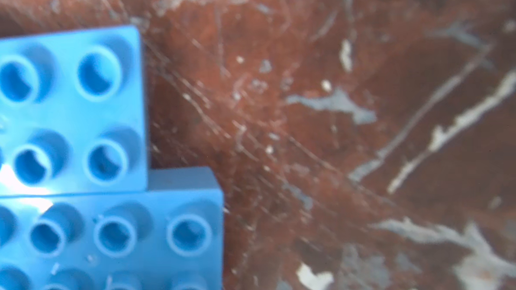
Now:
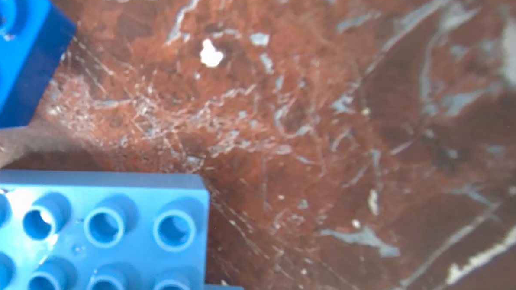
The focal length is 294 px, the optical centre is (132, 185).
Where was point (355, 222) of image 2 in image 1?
[326, 84]
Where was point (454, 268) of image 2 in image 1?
[438, 131]
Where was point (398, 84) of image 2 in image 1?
out of view
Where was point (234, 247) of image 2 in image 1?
[190, 127]
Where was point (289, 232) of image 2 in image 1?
[251, 102]
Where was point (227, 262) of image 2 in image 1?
[183, 145]
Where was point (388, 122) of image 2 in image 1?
out of view
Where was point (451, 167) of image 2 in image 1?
[437, 2]
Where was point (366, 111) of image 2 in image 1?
out of view
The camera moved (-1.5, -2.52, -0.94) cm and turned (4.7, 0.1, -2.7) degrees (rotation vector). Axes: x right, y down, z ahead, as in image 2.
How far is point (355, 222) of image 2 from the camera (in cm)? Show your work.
Match in image 1: (326, 84)
Lens distortion: small, but non-square pixels can throw off triangulation
Estimated depth ≈ 8.4 cm
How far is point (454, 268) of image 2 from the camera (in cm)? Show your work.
Match in image 1: (438, 131)
Lens distortion: small, but non-square pixels can throw off triangulation
Estimated depth ≈ 8.3 cm
